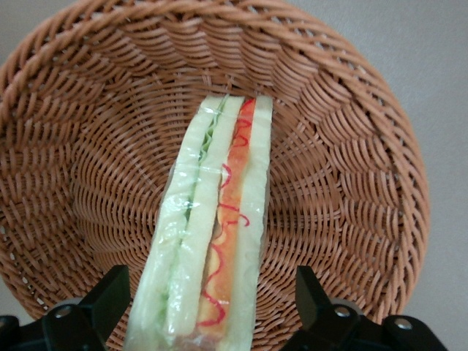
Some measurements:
find the forward offset of the basket near (344, 176) from the fingertips along the approach axis
[mm] No need to be exact. 39
What's the left-right and up-down distance between where the gripper is pointing and the basket near (344, 176) in mm? No need to be exact. Use signs: + is right and up. +87, +48
up or down, end-effector frame, gripper line to the sandwich near (213, 242), how far
[mm] No need to be exact. Count up as positive. +29
